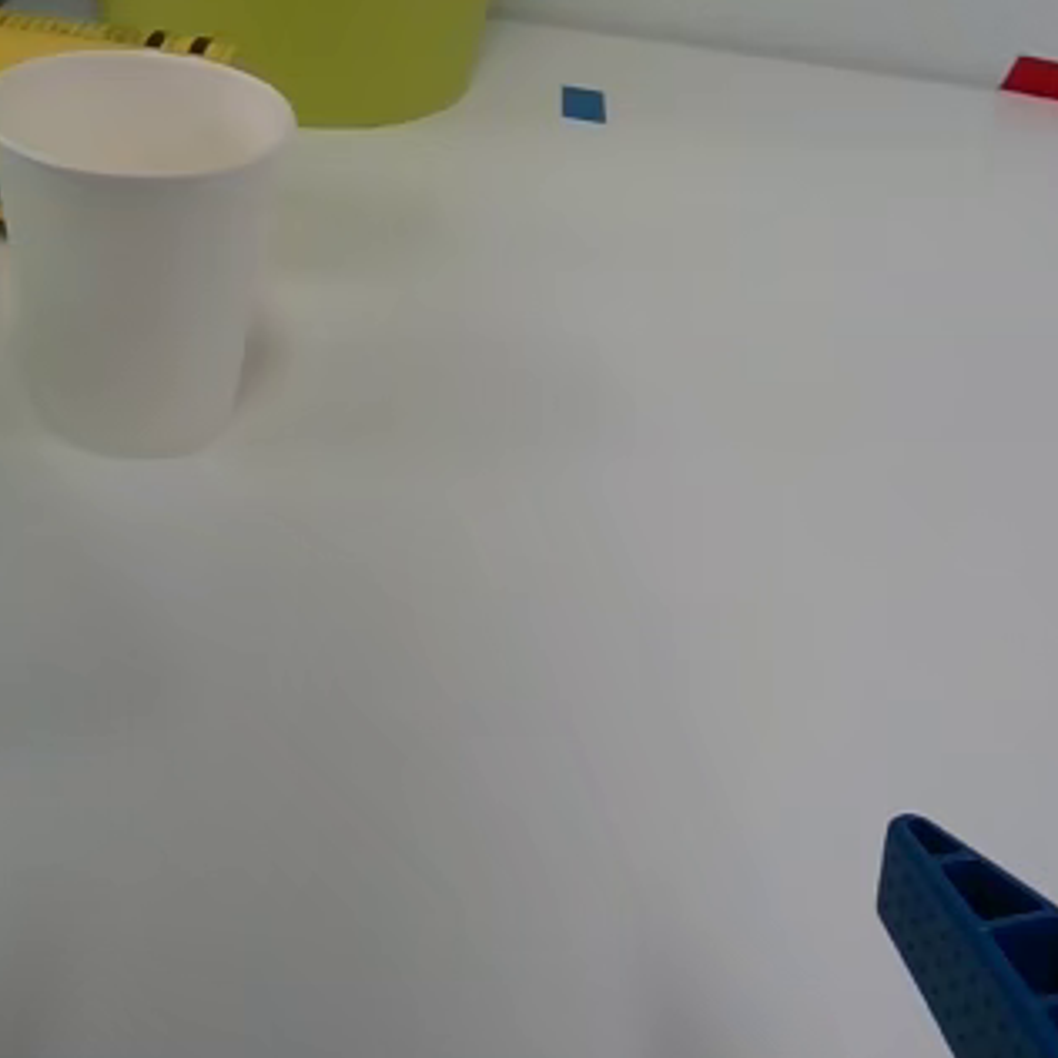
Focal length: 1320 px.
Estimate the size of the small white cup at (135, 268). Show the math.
Actual span: about 10.0 cm
Endpoints: (135, 51), (135, 453)
Apparent span = 453 - 51 = 402 px
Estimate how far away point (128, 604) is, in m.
0.29
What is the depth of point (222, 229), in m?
0.29
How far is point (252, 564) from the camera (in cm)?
30.6
